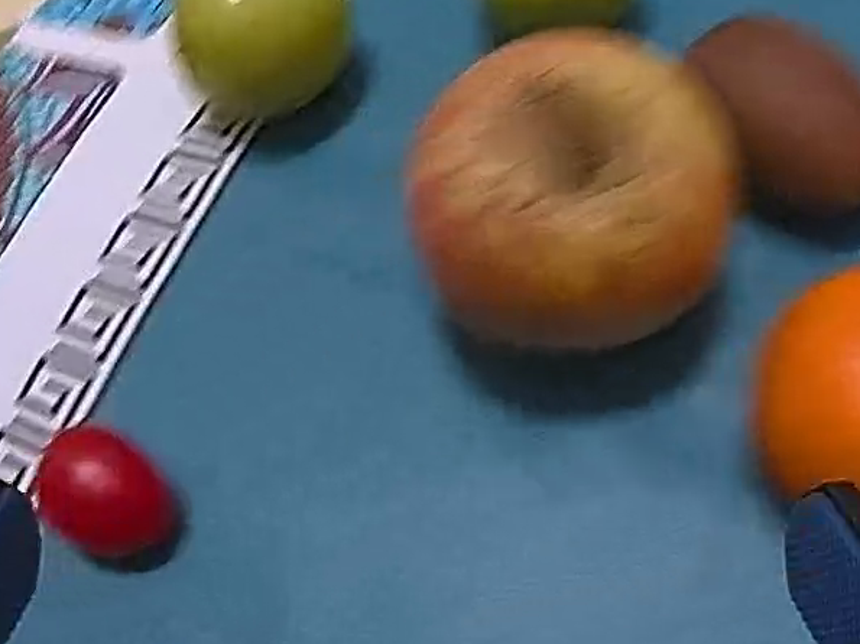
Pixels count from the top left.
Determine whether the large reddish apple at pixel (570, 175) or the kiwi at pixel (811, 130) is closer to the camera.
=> The large reddish apple is in front.
